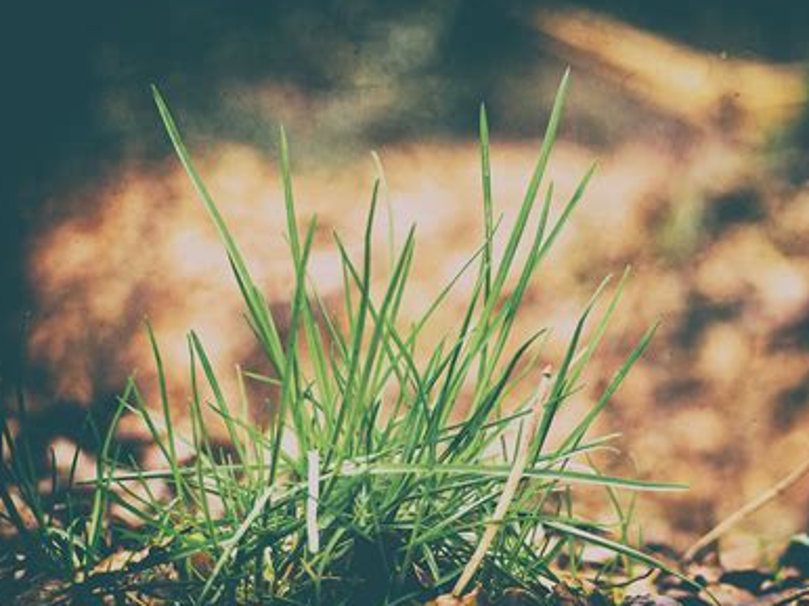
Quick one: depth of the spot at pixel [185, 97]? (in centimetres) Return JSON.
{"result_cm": 46.7}
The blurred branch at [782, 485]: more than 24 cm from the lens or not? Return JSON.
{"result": true}
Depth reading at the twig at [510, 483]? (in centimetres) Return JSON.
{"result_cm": 31.6}
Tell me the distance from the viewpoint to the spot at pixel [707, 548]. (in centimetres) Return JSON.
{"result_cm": 44.5}
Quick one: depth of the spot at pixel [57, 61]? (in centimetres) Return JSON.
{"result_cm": 46.3}
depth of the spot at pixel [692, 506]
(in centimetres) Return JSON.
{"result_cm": 45.5}
